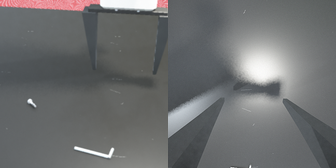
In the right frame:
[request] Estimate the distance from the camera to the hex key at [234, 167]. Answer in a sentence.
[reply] Looking through the camera, the hex key at [234, 167] is about 0.228 m away.
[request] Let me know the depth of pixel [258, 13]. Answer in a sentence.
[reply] In this image, the depth of pixel [258, 13] is roughly 0.144 m.
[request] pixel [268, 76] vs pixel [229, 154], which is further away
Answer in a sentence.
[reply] Of pixel [268, 76] and pixel [229, 154], the camera is farther from pixel [229, 154].
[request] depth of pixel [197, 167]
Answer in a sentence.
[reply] In this image, the depth of pixel [197, 167] is roughly 0.221 m.
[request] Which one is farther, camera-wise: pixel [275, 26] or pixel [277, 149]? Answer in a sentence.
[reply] In this photo, of pixel [275, 26] and pixel [277, 149], the more distant one is pixel [277, 149].
